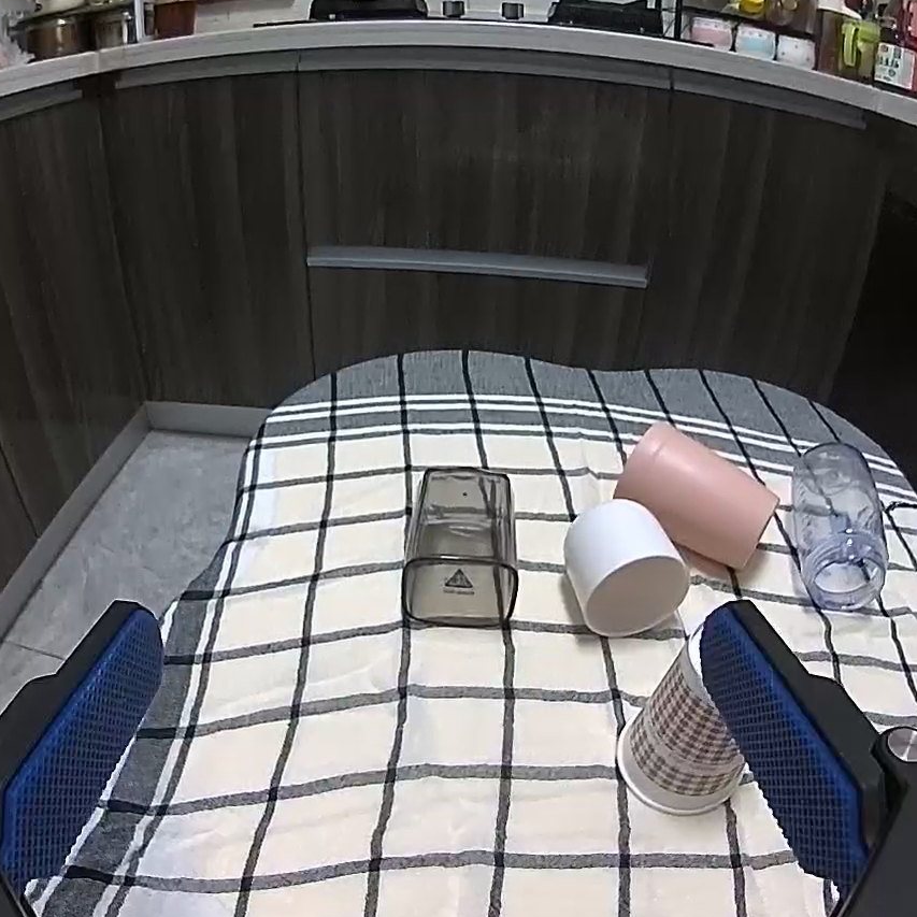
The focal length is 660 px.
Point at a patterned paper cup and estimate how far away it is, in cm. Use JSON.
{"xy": [681, 760], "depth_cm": 26.6}
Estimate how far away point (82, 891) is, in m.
0.223
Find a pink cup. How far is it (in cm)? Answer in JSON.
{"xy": [710, 503], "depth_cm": 41.4}
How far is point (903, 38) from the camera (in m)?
0.792
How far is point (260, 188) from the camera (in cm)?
106.4
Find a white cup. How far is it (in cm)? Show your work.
Location: (627, 571)
Opposite edges: (575, 591), (672, 543)
Size in pixels = √((672 − 575)² + (591 − 543)²) = 108 px
True size ≈ 6.2 cm
Depth = focal length × true size / size in pixels = 660 × 6.2 / 108 = 37.9 cm
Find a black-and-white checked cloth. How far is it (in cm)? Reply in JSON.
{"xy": [363, 833], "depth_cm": 27.4}
